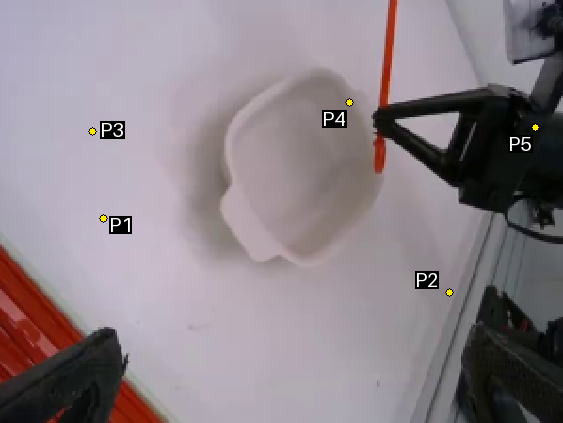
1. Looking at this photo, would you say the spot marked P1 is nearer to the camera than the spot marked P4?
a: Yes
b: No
a
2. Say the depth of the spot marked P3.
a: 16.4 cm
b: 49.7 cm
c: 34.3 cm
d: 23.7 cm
d
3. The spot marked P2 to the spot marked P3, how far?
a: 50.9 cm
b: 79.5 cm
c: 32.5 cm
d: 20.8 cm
a
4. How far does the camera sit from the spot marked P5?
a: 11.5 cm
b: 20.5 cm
b
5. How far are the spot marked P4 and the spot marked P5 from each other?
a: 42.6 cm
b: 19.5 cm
b
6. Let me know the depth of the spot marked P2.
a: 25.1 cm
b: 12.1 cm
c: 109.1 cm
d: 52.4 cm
d
